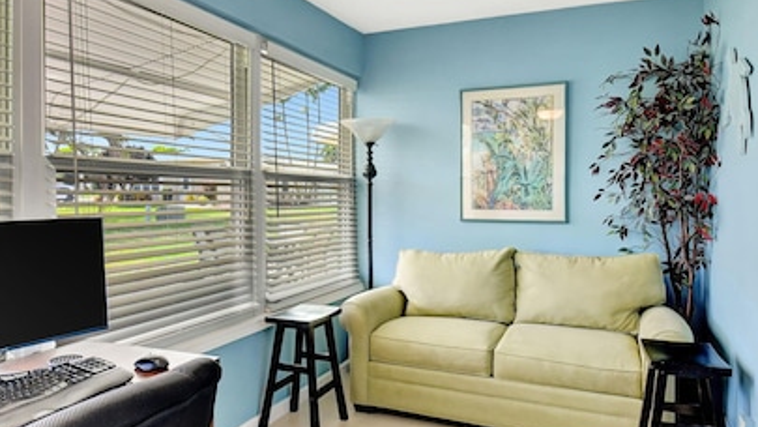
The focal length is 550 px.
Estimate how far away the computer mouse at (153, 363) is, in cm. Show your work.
Edges: (133, 365), (169, 363)
Physical size ≈ 11.1 cm
Size in pixels = √((169 − 133)² + (365 − 363)²) = 36 px
Depth = focal length × physical size ÷ size in pixels = 550 × 11.1 ÷ 36 = 169.6 cm
